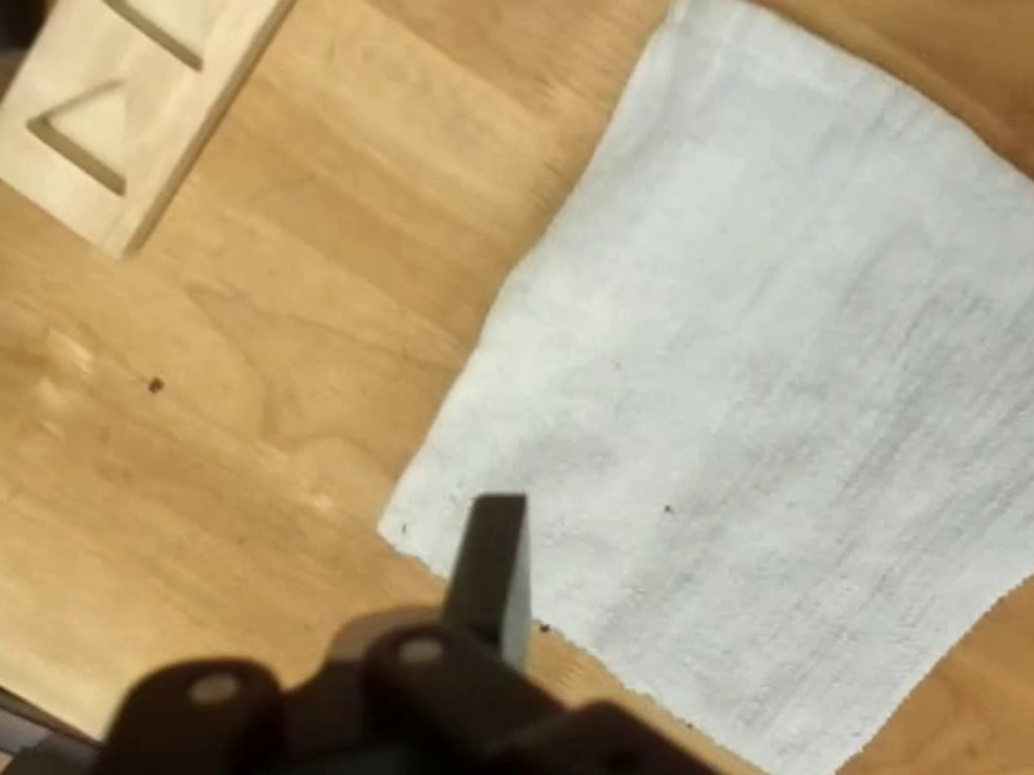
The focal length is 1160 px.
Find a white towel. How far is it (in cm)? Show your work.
Position in the image: (833, 377)
Endpoints: (648, 692), (981, 142)
Span in the image = √((981 - 648)² + (692 - 142)²) = 643 px
Actual span ≈ 22.0 cm
Distance = focal length × actual span / span in the image = 1160 × 22.0 / 643 = 39.7 cm
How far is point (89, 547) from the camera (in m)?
0.425
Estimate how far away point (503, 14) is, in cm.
34.5
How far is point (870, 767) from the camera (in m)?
0.433
